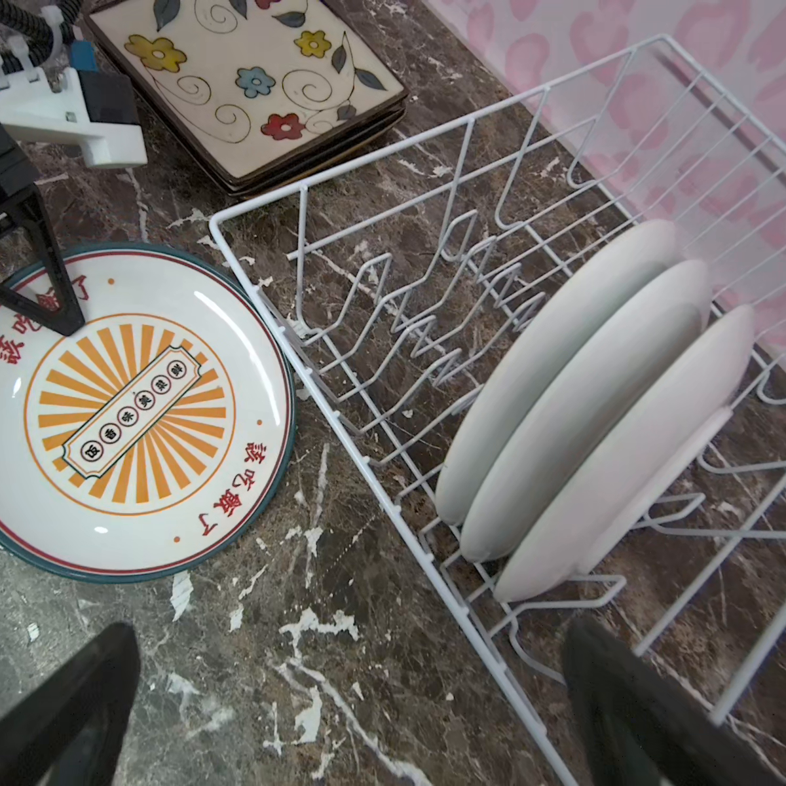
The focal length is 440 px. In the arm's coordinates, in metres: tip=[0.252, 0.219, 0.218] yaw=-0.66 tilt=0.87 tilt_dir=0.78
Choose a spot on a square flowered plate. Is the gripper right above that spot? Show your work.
Square flowered plate: pixel (263, 80)
Spot straight below the gripper: (293, 609)
Gap right in the picture ≈ -0.048 m
Gap up in the picture ≈ 0.412 m
Picture right, in the arm's axes = (cos(yaw), sin(yaw)) = (cos(-0.66), sin(-0.66)) = (0.790, -0.613)
Picture up, in the arm's axes = (-sin(yaw), cos(yaw)) = (0.613, 0.790)
Move = gap right · picture right + gap up · picture up = -0.048 · (0.790, -0.613) + 0.412 · (0.613, 0.790) = (0.215, 0.355) m
New position = tip + move = (0.252, 0.219) + (0.215, 0.355) = (0.467, 0.574) m
Distance to move = √(0.215² + 0.355²) = 0.415 m
Lined up (within 0.02 m)? 0.415 ≥ 0.02, so no
